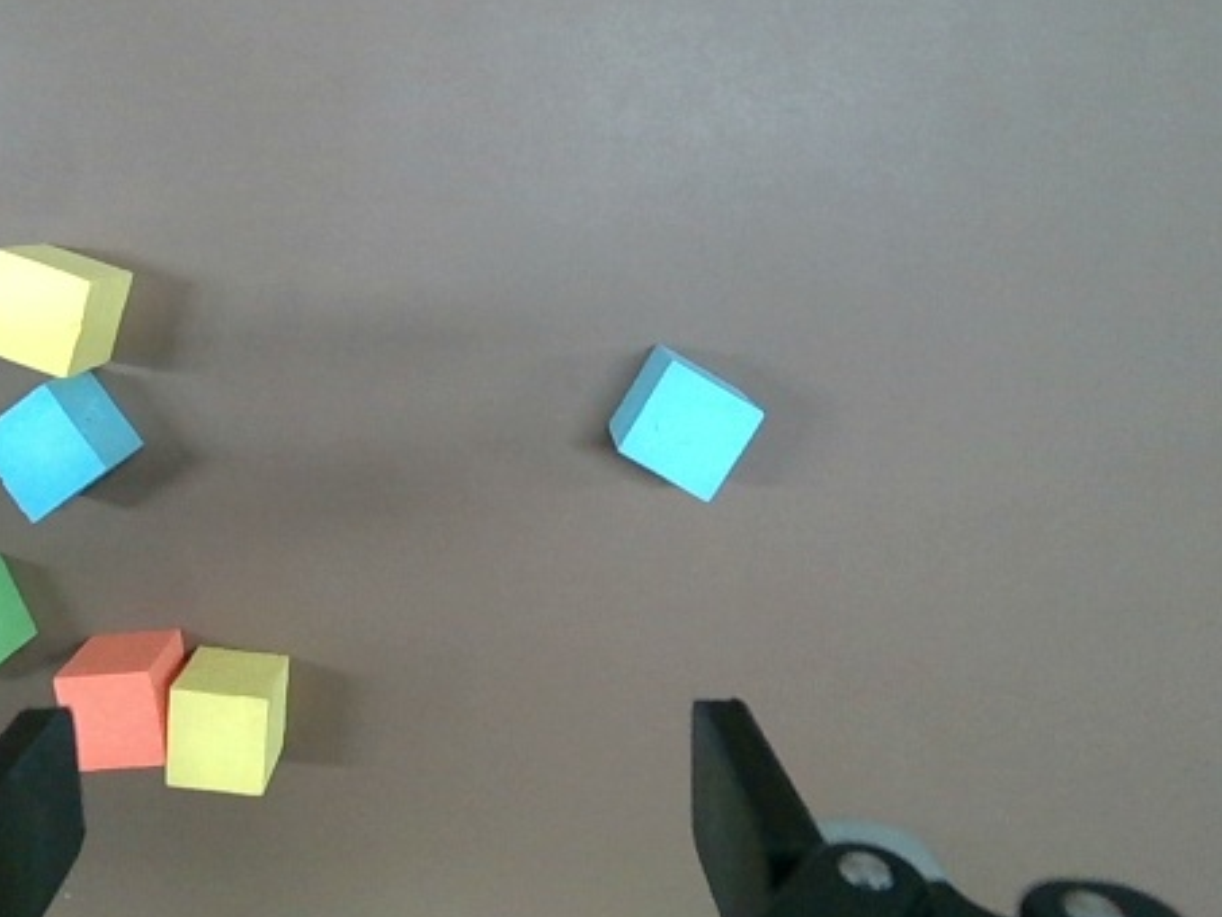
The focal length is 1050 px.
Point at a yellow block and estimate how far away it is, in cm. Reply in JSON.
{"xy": [225, 697], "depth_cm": 61.2}
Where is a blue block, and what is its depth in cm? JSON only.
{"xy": [686, 427], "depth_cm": 56.5}
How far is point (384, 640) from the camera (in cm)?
66.1
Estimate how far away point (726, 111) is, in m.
0.596
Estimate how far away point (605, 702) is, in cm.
65.6
